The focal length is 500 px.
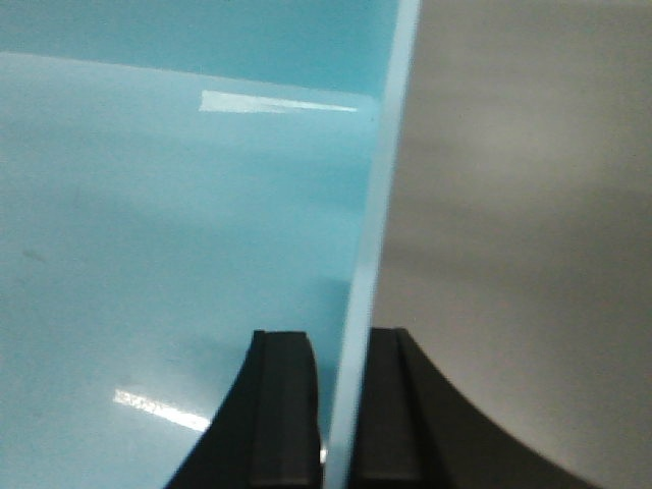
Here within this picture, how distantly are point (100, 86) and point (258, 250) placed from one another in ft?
0.32

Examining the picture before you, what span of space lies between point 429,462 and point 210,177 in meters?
0.15

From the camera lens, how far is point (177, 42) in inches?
7.76

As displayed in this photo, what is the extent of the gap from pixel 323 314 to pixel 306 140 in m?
0.07

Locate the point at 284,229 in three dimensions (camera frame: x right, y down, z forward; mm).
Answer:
(-17, 1, 202)

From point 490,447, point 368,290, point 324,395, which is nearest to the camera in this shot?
point 490,447

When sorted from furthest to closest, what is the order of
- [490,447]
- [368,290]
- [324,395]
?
[324,395], [368,290], [490,447]

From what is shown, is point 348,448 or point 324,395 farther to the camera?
point 324,395

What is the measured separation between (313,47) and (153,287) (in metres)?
0.11

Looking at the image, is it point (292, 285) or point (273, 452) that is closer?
point (273, 452)

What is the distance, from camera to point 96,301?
0.644 ft

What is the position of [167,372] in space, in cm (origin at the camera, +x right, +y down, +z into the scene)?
(-5.9, 5.4, 18.9)

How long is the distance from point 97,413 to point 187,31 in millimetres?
145

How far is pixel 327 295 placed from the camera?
199 mm

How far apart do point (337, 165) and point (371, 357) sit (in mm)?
117

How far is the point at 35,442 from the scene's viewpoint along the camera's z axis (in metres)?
0.18

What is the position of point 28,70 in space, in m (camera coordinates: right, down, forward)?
(-0.129, -0.068, 0.221)

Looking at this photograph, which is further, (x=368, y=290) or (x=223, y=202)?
(x=223, y=202)

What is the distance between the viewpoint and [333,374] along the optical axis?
0.637 ft

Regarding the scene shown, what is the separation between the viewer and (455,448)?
0.229 ft

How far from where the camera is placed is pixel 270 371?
0.309 feet

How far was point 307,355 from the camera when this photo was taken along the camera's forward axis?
9.9 cm

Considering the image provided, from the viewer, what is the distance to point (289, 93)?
207 millimetres
